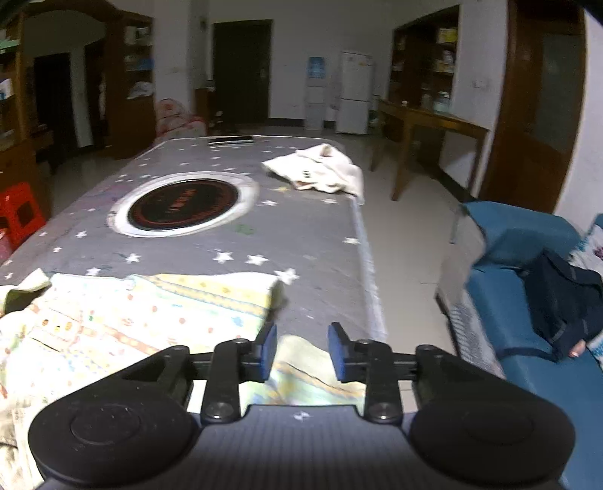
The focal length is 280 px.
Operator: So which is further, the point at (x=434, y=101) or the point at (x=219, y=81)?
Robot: the point at (x=219, y=81)
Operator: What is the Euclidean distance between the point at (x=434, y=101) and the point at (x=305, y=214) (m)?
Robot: about 2.62 m
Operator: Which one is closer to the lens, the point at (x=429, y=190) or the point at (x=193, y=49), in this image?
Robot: the point at (x=429, y=190)
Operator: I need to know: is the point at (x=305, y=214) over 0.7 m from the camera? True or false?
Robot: false
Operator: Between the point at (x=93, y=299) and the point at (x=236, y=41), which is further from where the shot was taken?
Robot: the point at (x=236, y=41)
